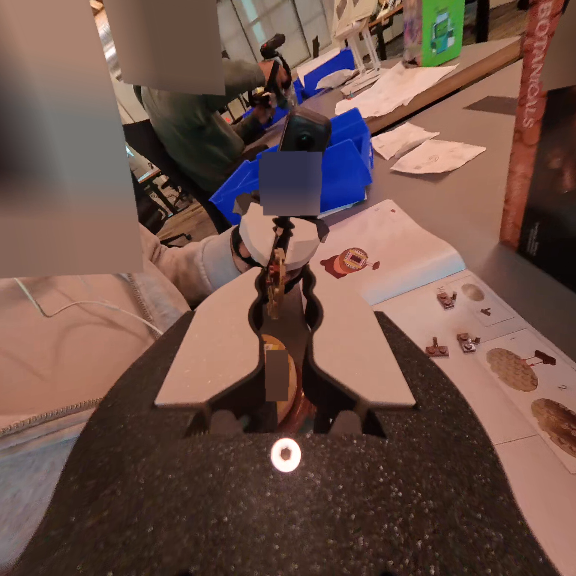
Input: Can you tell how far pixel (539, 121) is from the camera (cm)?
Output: 16.6 centimetres
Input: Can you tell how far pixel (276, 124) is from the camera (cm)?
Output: 114.8 centimetres
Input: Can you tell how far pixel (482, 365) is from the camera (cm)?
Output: 18.6 centimetres
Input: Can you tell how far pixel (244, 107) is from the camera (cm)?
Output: 166.1 centimetres
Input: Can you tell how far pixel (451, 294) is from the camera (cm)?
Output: 23.5 centimetres
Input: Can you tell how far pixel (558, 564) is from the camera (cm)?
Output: 11.8 centimetres
